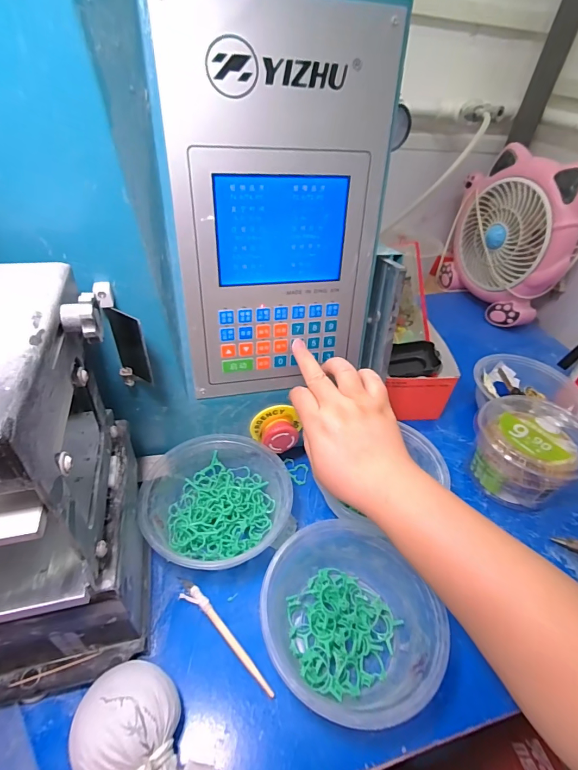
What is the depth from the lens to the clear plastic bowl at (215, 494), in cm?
37.0
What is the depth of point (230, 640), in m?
0.312
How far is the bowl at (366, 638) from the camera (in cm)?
30.2
